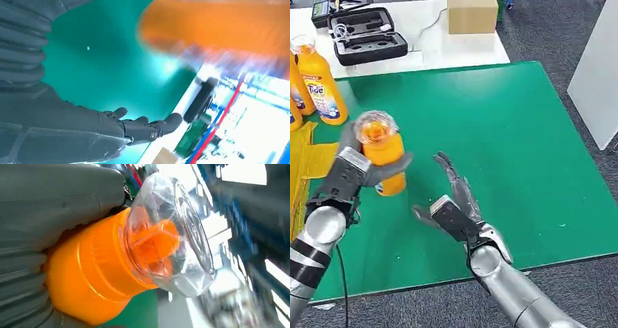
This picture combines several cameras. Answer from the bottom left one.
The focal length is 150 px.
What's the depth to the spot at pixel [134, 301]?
about 72.7 cm
